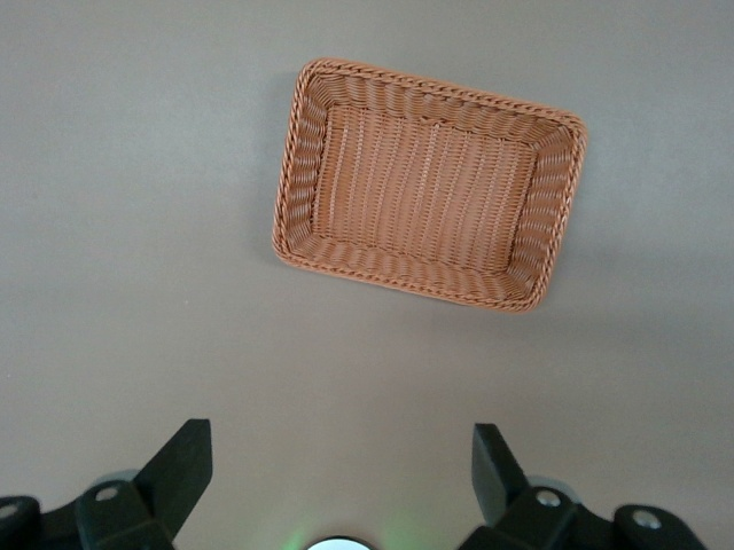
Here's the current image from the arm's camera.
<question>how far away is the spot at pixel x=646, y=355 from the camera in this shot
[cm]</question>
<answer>62.5 centimeters</answer>
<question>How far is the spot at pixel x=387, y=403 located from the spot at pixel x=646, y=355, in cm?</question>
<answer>37.5 centimeters</answer>
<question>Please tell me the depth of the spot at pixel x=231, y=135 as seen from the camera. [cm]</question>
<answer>57.9 centimeters</answer>
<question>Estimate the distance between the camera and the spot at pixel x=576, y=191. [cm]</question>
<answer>58.6 centimeters</answer>
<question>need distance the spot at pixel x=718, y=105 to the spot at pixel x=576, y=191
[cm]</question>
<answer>19.8 centimeters</answer>
